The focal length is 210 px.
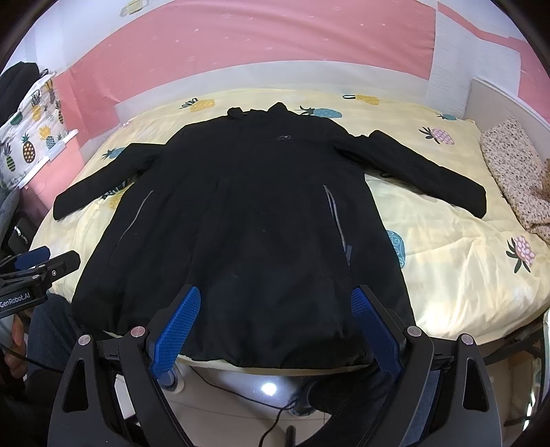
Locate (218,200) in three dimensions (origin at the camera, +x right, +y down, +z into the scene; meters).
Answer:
(-0.087, -0.049, 0.328)

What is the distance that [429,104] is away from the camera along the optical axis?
0.73m

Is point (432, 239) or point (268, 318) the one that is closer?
point (268, 318)

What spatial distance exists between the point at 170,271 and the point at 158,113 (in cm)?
92.2

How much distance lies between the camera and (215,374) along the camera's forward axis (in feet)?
1.78

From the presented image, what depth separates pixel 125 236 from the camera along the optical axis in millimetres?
298

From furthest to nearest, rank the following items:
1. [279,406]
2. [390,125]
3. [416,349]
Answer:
[390,125] → [279,406] → [416,349]

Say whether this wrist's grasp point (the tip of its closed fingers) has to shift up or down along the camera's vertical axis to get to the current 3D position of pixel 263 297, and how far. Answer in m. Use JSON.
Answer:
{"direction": "down", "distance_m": 0.033}

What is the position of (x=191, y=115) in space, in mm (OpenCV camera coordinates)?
(-332, -470, 726)

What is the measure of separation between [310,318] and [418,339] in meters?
0.15

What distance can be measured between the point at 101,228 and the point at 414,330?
52.8cm

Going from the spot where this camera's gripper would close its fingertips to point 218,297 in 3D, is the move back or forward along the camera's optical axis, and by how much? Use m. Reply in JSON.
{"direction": "forward", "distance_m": 0.084}

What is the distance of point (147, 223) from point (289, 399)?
1.964ft

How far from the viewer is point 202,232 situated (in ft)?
0.92

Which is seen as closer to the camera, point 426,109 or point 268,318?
point 268,318

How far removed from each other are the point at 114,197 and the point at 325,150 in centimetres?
52.1

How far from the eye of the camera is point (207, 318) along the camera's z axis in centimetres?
20.1

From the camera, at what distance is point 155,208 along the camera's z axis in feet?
1.10

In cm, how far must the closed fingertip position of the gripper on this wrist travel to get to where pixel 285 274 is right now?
10.5

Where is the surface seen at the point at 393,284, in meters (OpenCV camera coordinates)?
(0.141, 0.063, 0.215)

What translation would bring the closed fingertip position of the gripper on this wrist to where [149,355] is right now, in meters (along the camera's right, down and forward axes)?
(-0.048, 0.011, -0.070)

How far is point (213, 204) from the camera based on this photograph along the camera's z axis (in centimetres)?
32.2

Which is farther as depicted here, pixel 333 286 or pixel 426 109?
pixel 426 109

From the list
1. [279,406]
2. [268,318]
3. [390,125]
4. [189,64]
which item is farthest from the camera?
[189,64]

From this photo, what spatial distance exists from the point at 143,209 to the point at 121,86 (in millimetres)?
1027

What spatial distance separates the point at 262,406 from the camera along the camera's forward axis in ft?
1.55

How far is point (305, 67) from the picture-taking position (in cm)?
71.9
